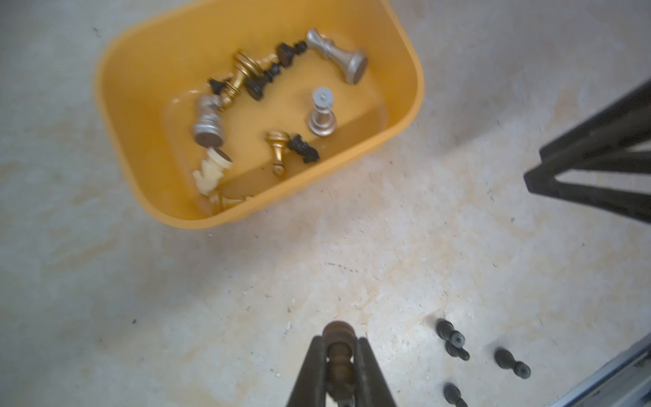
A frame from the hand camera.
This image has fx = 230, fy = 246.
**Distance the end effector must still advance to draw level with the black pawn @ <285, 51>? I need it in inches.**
About 8.6 in

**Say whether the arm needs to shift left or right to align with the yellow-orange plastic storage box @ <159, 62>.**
Left

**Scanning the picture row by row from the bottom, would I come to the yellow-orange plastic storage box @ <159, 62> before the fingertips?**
No

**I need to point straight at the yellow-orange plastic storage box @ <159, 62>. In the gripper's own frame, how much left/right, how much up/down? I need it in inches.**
Left: 6.1 in, up: 4.3 in

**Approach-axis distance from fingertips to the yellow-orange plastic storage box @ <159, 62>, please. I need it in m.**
About 0.179 m

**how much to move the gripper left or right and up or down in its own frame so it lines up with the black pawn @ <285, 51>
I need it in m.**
Left: 0.047 m, up: 0.120 m

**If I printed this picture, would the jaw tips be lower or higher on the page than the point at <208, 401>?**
Higher

